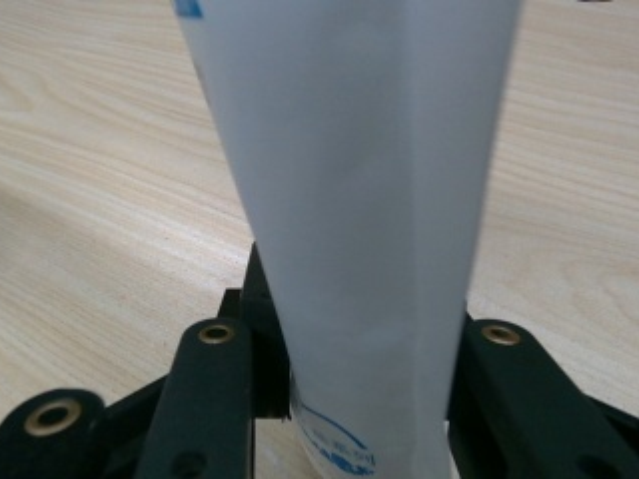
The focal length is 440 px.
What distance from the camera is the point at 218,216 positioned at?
18.2 centimetres

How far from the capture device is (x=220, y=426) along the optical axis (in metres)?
0.05

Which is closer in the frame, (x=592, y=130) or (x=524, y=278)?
(x=524, y=278)

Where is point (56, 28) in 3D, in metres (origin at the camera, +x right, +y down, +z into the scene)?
(-0.184, -0.148, 0.292)

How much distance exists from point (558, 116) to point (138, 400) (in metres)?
0.23

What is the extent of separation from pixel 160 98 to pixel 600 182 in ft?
0.72

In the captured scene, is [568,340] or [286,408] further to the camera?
[568,340]

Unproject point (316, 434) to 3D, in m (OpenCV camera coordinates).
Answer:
(-0.001, 0.035, 0.077)

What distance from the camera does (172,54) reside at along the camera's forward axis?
26.6 cm

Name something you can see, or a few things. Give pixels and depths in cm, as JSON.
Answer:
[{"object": "pouch", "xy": [354, 200], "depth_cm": 4.9}]

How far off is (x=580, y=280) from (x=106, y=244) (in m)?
0.18

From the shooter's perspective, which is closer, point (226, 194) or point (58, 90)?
point (226, 194)

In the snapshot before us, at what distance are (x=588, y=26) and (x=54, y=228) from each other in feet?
1.06

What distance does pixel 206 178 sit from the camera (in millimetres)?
197

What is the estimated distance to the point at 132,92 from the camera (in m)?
0.24

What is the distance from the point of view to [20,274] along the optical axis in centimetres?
16.5

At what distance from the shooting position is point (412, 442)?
0.07 m

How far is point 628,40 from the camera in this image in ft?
0.88
